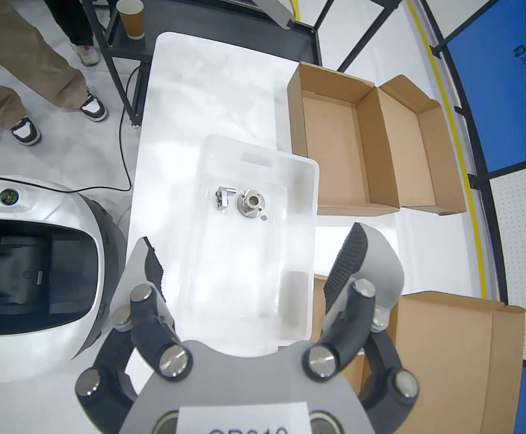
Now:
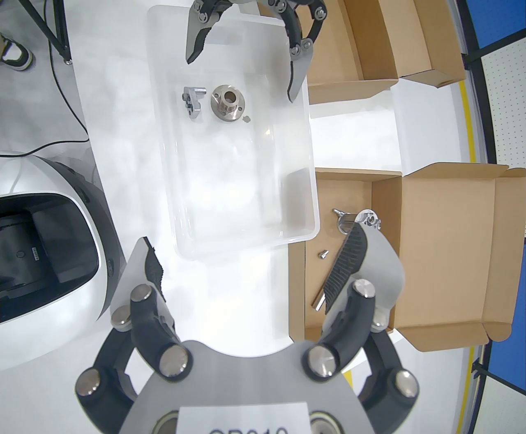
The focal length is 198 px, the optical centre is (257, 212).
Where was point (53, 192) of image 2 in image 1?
[80, 229]
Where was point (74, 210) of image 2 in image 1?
[92, 248]
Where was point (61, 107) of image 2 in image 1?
[117, 156]
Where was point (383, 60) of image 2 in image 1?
[388, 190]
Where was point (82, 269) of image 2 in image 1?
[75, 306]
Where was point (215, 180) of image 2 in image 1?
[224, 264]
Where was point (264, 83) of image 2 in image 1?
[284, 192]
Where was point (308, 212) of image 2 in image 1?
[300, 318]
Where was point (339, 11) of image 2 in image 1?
[356, 145]
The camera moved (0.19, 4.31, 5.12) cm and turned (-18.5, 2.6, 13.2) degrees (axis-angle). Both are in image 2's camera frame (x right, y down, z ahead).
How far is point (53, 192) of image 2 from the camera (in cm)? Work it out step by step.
In image 1: (80, 229)
Lens distortion: too large to triangulate
Depth ≈ 48.5 cm
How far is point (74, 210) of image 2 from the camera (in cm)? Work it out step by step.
In image 1: (92, 248)
Lens distortion: too large to triangulate
Depth ≈ 54.2 cm
